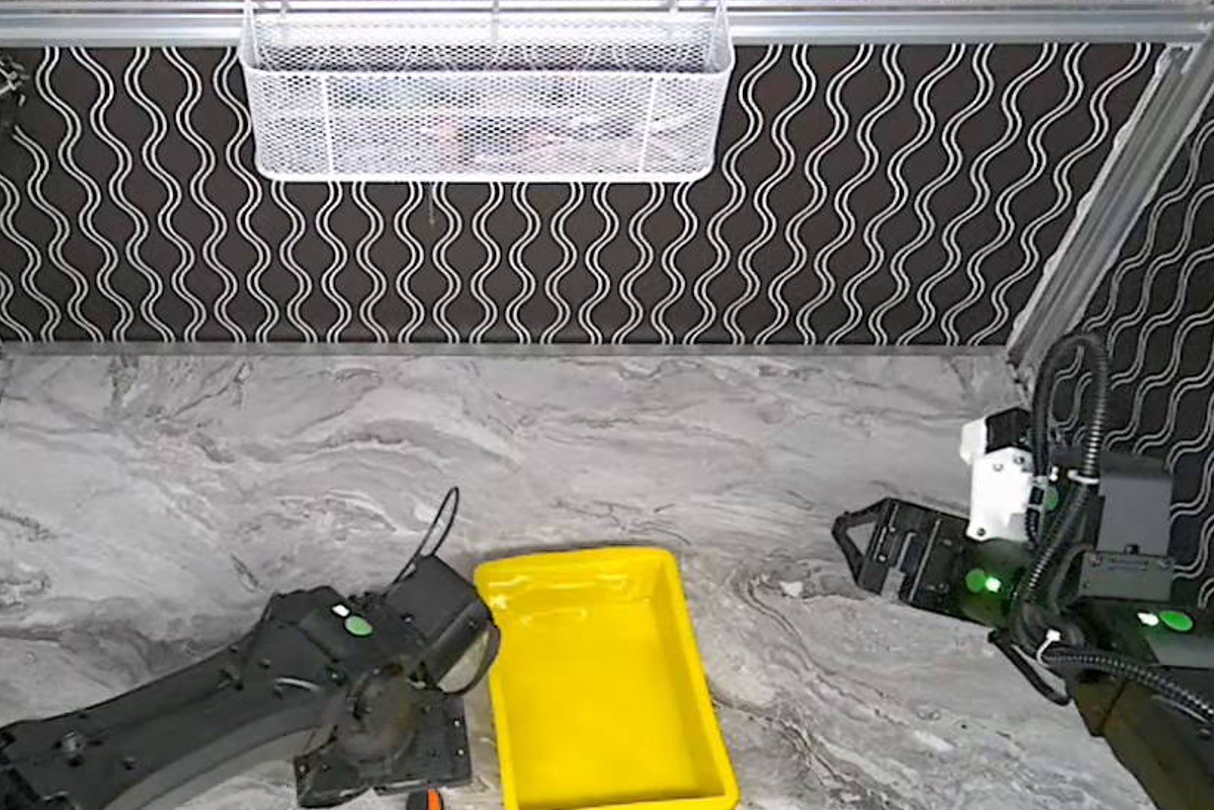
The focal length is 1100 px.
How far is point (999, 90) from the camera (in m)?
1.029
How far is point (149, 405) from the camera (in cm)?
117.9
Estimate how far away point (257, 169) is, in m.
0.938
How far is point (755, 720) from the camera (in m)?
0.958
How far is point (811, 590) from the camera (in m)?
1.034
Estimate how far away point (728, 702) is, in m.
0.966
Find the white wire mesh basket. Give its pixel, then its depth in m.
(443, 64), 0.606 m
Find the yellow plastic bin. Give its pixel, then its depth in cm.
(613, 726), 94.7 cm
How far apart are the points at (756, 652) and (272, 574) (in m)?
0.454
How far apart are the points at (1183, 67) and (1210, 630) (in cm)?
63.6
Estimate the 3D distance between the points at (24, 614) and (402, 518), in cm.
36.4
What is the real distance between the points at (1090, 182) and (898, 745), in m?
0.600
